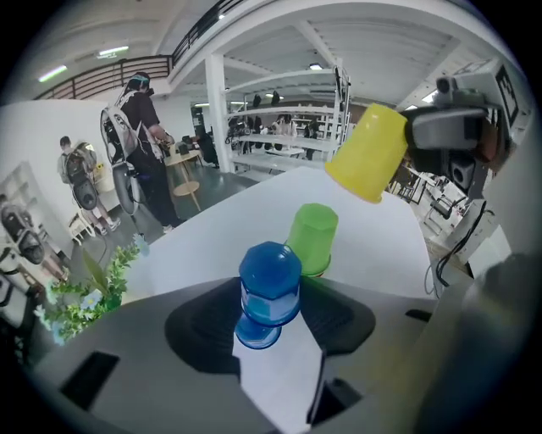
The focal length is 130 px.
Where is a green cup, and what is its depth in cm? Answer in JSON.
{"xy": [313, 230], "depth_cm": 12.2}
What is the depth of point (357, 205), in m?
0.41
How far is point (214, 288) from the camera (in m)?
0.07
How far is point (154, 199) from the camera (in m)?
0.93
